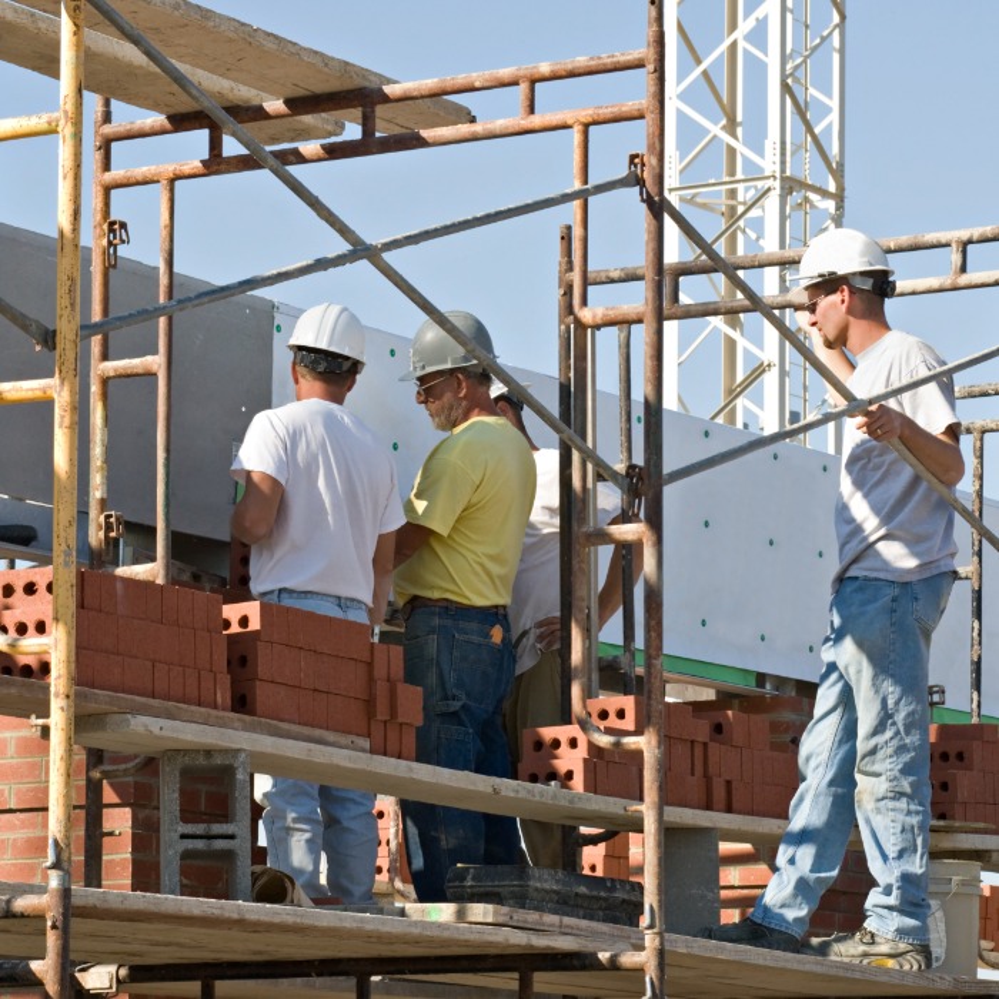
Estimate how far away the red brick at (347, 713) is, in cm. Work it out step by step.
Edges: (327, 715), (369, 715)
Real span ≈ 11.5 cm
Apparent span = 369 − 327 = 42 px
Focal length ≈ 4720 px
Distance from the camera = focal length × real span / apparent span = 4720 × 11.5 / 42 = 1292.4 cm
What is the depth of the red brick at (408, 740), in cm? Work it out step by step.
Edges: (409, 724), (407, 760)
Real span ≈ 10.1 cm
Apparent span = √((409 − 407)² + (760 − 724)²) = 36 px
Distance from the camera = focal length × real span / apparent span = 4720 × 10.1 / 36 = 1324.2 cm
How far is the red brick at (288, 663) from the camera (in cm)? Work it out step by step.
Edges: (286, 646), (286, 685)
Real span ≈ 10.3 cm
Apparent span = 685 − 646 = 39 px
Distance from the camera = focal length × real span / apparent span = 4720 × 10.3 / 39 = 1246.6 cm
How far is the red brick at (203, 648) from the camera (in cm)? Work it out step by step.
Edges: (204, 631), (204, 670)
Real span ≈ 10.1 cm
Apparent span = 670 − 631 = 39 px
Distance from the camera = focal length × real span / apparent span = 4720 × 10.1 / 39 = 1222.4 cm
